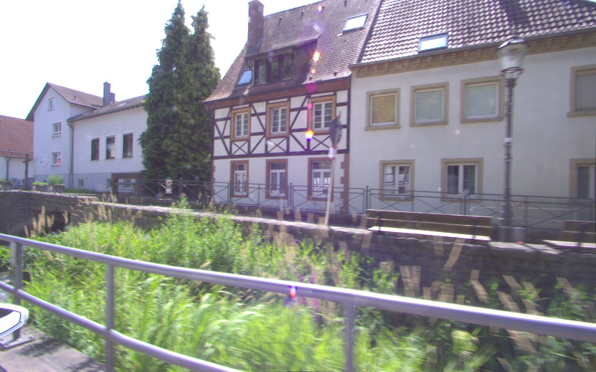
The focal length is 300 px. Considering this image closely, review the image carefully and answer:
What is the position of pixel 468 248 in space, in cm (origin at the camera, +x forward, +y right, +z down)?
(496, 278, 90)

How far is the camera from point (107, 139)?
81.9ft

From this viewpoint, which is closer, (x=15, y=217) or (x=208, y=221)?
(x=208, y=221)

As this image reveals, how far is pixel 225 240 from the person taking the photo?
22.1 ft

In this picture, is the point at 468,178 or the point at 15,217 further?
the point at 15,217

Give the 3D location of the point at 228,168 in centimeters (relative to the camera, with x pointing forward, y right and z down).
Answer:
(1660, -379, -122)

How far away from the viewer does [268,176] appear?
1531 cm

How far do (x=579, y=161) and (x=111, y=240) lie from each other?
14.0m

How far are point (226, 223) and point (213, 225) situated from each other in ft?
4.13

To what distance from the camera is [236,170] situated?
1670 centimetres

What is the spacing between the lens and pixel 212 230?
292 inches

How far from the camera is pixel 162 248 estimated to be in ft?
22.4

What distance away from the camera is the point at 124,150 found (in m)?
23.6

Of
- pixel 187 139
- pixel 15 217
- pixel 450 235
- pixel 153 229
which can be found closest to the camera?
pixel 450 235

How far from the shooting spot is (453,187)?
11799 millimetres

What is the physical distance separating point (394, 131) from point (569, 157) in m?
5.74

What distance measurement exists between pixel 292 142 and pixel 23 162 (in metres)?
39.1

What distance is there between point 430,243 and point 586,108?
9344 mm

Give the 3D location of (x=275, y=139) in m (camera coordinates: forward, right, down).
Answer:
(15.07, -1.11, -2.50)

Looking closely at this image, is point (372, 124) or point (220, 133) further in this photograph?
point (220, 133)

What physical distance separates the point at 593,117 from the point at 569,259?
844cm

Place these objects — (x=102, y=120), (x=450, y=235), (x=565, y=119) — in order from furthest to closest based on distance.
(x=102, y=120) → (x=565, y=119) → (x=450, y=235)

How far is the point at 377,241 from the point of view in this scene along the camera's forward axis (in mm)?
5722
